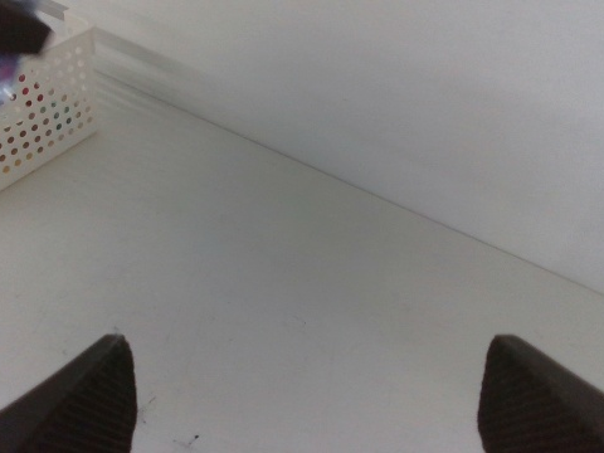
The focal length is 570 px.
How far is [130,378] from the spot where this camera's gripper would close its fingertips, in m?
0.036

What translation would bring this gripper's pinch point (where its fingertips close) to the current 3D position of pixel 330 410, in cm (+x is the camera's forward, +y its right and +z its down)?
(37.1, 2.3, 12.5)

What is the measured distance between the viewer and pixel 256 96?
69.8cm

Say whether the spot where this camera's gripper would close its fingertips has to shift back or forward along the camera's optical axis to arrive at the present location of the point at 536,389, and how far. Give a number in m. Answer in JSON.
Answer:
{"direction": "back", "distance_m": 0.022}

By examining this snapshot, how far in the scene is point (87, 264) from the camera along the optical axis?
0.573 m

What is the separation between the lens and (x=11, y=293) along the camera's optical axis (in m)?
0.536

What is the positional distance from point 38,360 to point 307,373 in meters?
0.238

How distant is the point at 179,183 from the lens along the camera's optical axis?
2.230 ft

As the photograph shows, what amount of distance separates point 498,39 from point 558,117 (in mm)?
90

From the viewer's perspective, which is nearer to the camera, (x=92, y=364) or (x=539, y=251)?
(x=92, y=364)

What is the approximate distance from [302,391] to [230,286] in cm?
13.4

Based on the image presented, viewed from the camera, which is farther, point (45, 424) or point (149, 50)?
point (149, 50)

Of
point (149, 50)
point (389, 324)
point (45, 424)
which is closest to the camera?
point (45, 424)

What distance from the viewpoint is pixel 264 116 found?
71.1 centimetres

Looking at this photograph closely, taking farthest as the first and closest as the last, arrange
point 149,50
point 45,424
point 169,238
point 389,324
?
point 149,50, point 169,238, point 389,324, point 45,424

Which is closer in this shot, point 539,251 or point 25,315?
point 25,315

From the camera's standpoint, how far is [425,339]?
55.5 centimetres

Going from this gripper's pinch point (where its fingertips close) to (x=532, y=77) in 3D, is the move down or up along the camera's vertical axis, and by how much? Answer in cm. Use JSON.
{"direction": "up", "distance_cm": 16.5}

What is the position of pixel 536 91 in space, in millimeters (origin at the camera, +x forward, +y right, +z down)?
(527, 210, -121)

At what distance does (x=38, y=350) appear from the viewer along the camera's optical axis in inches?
19.55

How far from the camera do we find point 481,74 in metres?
0.543

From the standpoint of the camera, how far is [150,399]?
0.476m

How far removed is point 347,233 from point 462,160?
0.145m

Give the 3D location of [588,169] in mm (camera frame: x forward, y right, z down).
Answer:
(546, 265, -53)

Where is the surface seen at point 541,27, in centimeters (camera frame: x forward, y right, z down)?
(49.2, 20.0, -16.7)

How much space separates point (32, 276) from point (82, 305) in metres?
0.066

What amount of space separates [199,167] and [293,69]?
16.8cm
